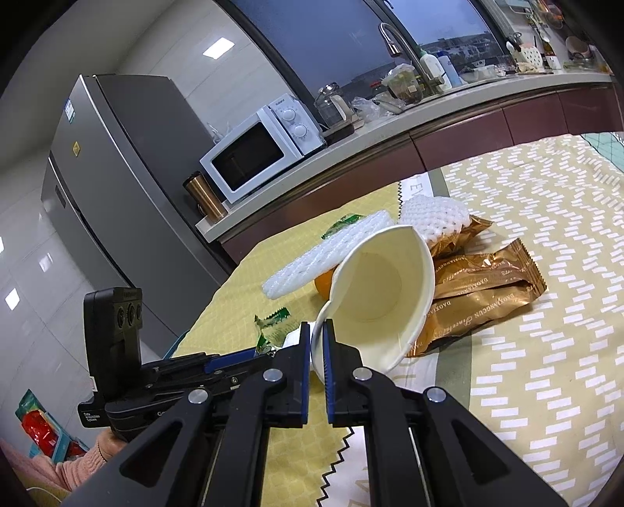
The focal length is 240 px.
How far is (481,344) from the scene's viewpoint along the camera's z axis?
0.117 metres

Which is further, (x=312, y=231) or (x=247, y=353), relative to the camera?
(x=312, y=231)

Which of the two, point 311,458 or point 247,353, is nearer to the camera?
point 311,458

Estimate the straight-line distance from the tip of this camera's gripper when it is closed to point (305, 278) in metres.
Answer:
0.055

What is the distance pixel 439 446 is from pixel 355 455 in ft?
0.295

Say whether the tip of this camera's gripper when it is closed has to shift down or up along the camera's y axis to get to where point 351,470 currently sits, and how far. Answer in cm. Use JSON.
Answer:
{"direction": "down", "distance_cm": 8.1}

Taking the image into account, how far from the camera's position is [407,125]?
0.525 m

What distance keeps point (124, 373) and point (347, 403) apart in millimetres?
162

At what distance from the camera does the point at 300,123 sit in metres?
0.742

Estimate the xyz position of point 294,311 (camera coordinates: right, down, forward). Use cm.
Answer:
(-2.2, 4.7, 26.5)

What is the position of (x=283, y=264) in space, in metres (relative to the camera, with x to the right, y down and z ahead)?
(-0.048, -0.008, 0.381)

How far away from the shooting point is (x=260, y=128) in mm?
745

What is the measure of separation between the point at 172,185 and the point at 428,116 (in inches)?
34.88

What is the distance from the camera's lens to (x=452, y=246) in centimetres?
17.3

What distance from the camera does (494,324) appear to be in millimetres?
120

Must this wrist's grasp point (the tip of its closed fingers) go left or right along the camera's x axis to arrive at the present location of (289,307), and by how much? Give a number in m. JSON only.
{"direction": "left", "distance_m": 0.028}

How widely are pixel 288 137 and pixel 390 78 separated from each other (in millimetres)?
586

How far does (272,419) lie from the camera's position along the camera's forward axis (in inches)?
2.56

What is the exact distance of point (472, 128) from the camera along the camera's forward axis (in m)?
0.484

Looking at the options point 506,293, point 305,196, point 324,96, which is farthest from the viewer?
point 324,96

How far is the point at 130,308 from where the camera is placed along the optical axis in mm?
156

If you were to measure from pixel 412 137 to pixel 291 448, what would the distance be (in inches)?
27.59

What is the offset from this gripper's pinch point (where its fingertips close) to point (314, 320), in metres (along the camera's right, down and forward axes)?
(0.000, 0.014, 0.104)

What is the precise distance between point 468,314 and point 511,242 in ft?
0.250

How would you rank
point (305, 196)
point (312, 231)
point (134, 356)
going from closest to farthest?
1. point (134, 356)
2. point (312, 231)
3. point (305, 196)

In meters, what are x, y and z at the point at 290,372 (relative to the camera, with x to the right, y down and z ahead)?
(-0.009, 0.040, 0.086)

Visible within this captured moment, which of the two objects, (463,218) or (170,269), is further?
(170,269)
